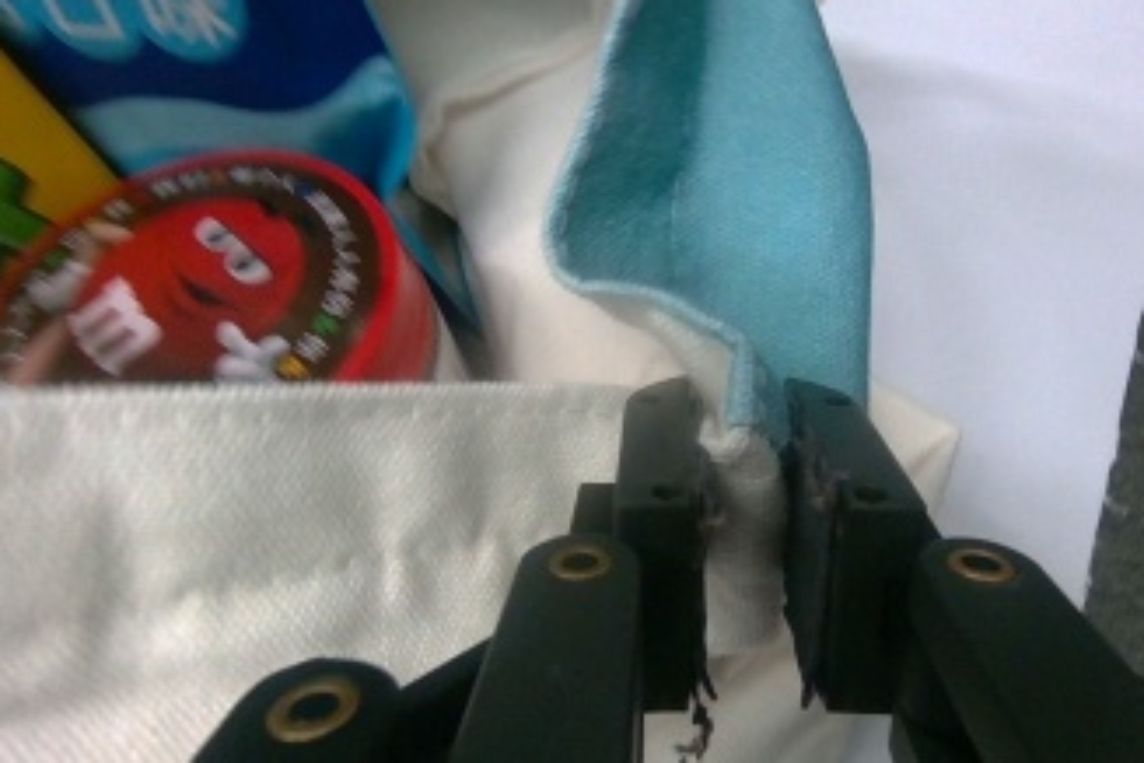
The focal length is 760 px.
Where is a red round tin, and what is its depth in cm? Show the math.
Pixel: (232, 274)
Edge pixels: (11, 268), (413, 265)
Span in the image = sqrt((413 - 11)^2 + (268 - 265)^2) = 402 px
Physical span ≈ 6.3 cm
Distance = focal length * physical span / span in the image = 760 * 6.3 / 402 = 11.9 cm
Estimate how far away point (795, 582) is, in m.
0.089
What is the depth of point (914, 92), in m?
0.240
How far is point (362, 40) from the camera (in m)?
0.126
